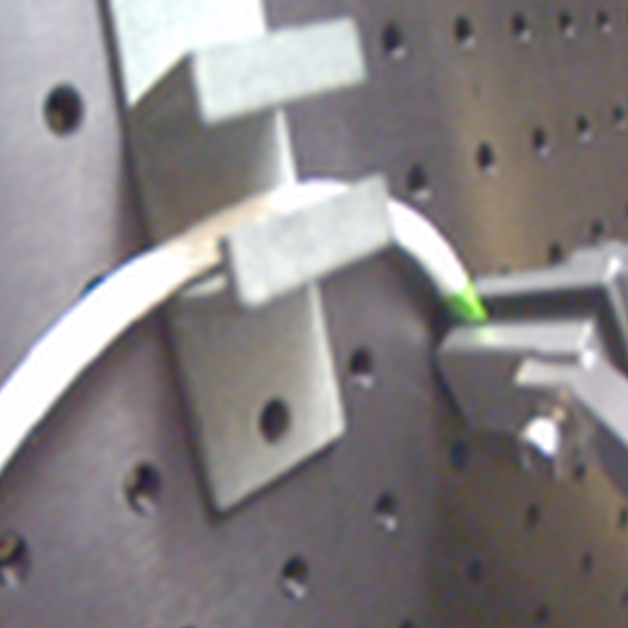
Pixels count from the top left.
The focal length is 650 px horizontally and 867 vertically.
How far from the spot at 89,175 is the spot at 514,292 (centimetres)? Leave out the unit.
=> 8.4
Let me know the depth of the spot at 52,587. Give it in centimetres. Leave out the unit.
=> 9.5
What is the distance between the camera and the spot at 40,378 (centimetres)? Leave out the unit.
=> 8.8
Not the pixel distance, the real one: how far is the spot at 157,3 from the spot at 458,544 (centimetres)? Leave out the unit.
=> 11.1
